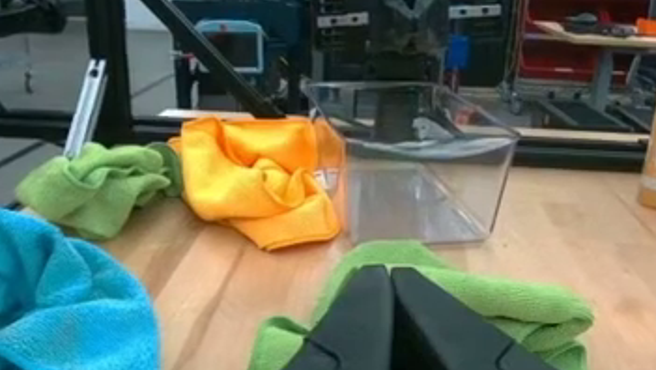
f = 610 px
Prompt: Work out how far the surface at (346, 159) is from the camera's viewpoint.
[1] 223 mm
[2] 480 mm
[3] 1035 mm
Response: [2] 480 mm

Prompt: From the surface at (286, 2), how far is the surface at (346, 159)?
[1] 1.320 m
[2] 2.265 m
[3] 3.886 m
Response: [2] 2.265 m

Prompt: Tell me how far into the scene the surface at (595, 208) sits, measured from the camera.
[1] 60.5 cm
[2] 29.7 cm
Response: [1] 60.5 cm

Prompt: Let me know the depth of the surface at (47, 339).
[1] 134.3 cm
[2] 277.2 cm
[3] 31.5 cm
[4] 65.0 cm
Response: [3] 31.5 cm

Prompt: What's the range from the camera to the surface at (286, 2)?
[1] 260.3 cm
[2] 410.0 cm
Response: [1] 260.3 cm

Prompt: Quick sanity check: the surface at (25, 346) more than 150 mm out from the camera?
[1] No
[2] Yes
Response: [2] Yes

